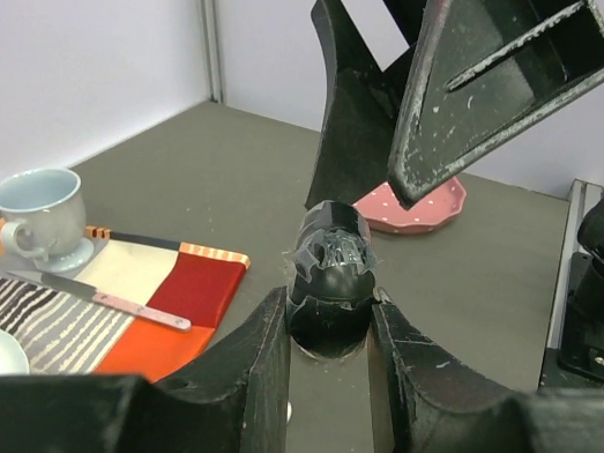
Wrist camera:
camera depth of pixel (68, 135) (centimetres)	73.5
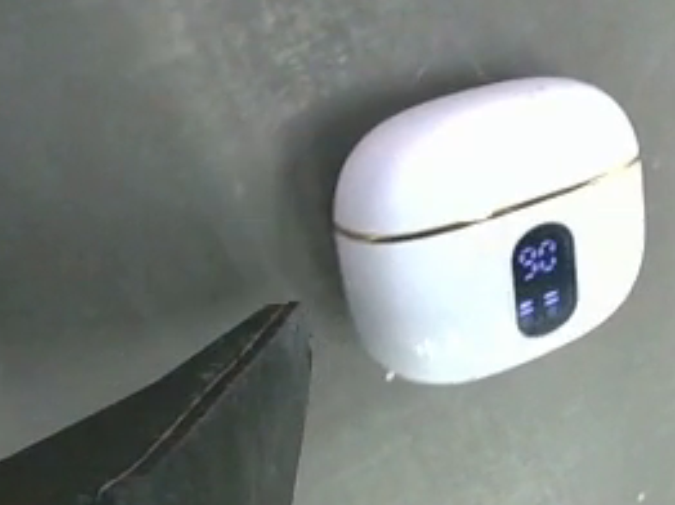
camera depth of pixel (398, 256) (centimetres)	14.6
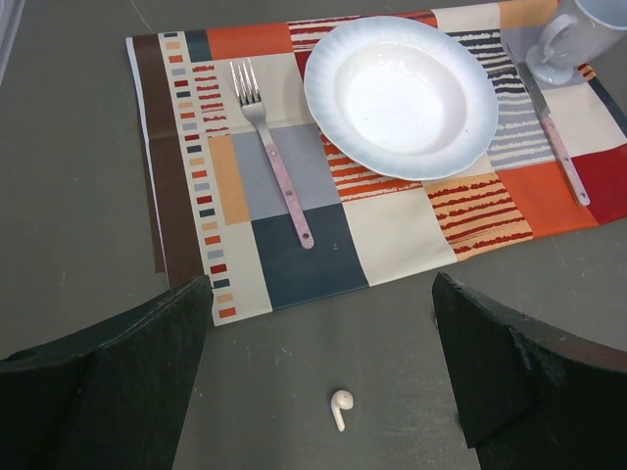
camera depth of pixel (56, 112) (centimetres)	38.0
